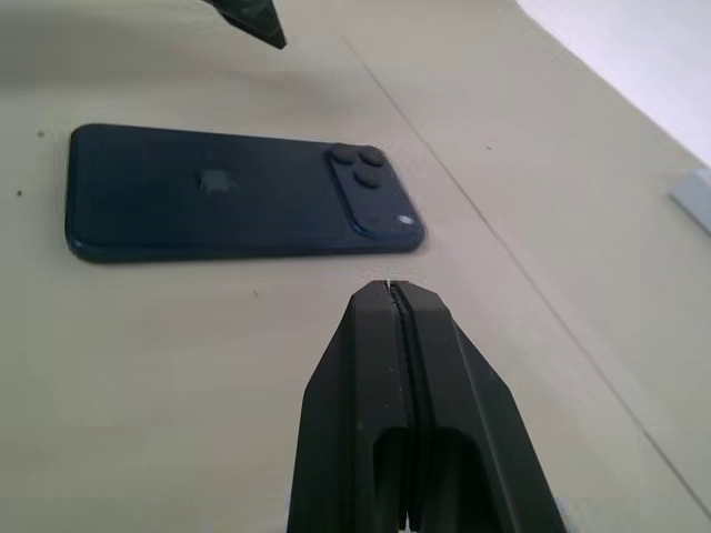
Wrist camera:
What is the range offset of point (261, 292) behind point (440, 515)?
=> Point (261, 292) is farther by 15.0 centimeters.
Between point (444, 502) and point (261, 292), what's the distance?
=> 16.2 centimeters
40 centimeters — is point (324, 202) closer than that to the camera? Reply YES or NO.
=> YES
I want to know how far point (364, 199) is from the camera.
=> Approximately 26.4 centimeters.
